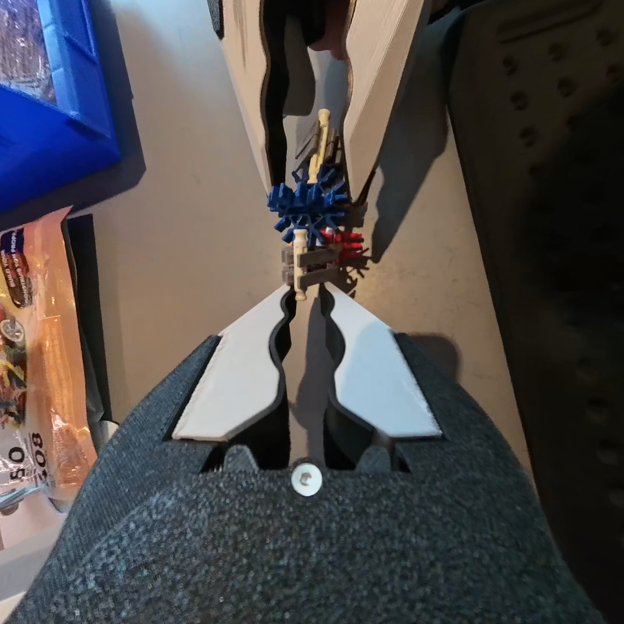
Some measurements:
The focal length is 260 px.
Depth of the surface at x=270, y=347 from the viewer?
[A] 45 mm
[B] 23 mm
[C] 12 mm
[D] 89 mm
[D]
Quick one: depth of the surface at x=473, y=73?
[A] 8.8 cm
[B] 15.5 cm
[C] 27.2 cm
[B]
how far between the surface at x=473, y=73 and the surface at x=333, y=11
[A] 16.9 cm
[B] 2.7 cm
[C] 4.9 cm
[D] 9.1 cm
[D]
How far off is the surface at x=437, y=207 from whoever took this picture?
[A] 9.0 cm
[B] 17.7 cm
[B]
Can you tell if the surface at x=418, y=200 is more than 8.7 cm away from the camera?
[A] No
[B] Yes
[B]
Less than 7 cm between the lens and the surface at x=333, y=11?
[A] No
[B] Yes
[A]
